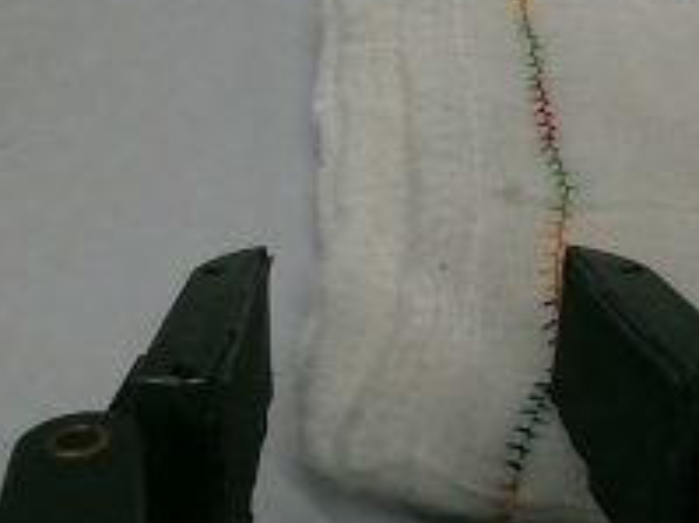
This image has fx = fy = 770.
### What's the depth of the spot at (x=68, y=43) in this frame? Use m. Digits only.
0.168

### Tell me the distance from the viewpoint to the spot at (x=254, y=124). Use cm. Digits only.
15.4

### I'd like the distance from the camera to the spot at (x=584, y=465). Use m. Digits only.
0.086

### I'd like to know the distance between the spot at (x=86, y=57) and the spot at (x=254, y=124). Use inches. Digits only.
1.7

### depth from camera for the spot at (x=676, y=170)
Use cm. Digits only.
12.1

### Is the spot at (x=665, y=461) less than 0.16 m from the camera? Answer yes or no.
Yes

